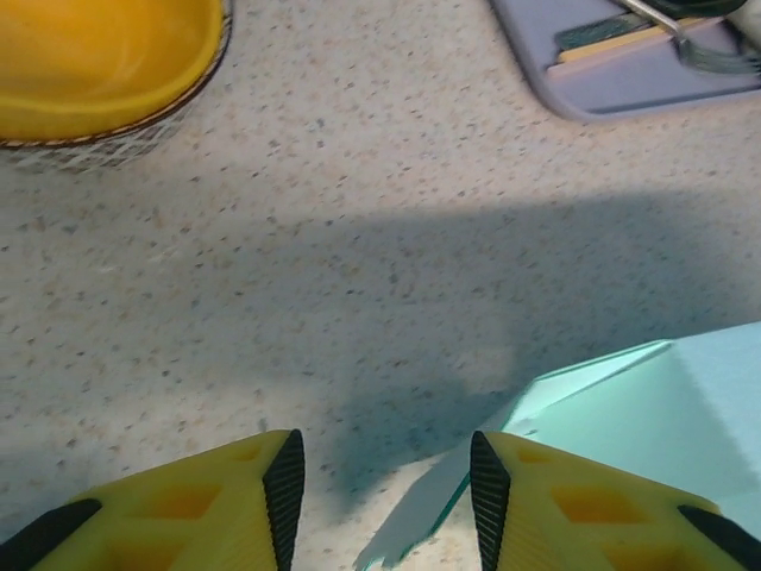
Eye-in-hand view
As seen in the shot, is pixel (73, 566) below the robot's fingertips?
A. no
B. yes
B. yes
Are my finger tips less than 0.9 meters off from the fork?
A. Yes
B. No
A. Yes
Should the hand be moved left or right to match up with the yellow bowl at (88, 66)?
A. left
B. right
A. left
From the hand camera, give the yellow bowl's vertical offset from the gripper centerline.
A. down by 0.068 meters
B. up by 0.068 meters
B. up by 0.068 meters
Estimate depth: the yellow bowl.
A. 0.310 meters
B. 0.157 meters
B. 0.157 meters
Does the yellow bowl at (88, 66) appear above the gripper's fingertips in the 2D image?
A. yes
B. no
A. yes
